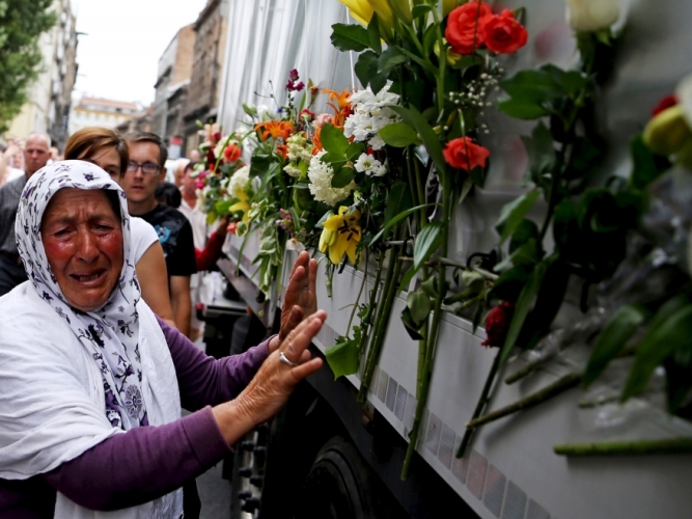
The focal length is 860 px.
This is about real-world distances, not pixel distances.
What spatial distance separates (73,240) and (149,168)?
2305mm

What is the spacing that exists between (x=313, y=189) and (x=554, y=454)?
1494 millimetres

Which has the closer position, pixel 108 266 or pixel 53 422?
pixel 53 422

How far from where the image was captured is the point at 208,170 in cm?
670

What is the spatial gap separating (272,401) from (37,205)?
2.82 feet

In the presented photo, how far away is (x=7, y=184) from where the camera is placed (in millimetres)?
5794

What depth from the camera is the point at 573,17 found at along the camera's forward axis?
1302 mm

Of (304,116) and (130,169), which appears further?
(130,169)

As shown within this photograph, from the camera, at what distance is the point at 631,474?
1159mm

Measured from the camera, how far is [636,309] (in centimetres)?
110

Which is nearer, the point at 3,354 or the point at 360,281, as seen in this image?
the point at 3,354

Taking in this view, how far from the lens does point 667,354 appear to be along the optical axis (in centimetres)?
103

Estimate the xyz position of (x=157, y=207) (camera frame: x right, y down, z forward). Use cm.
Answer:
(-104, -29, 478)

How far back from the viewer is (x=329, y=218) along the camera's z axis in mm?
2584

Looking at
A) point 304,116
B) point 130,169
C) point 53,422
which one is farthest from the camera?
point 130,169

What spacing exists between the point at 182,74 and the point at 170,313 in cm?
6492

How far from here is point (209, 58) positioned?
48.7 m

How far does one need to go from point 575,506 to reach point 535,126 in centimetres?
65

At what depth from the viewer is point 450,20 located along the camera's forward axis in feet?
5.73

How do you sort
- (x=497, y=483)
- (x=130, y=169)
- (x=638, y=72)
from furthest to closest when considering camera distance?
(x=130, y=169)
(x=497, y=483)
(x=638, y=72)

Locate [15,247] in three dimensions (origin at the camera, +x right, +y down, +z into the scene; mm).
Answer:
(-2025, -73, 5296)

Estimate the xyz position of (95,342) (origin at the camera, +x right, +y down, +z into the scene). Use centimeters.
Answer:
(-69, 23, 239)

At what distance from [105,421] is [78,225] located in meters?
0.58
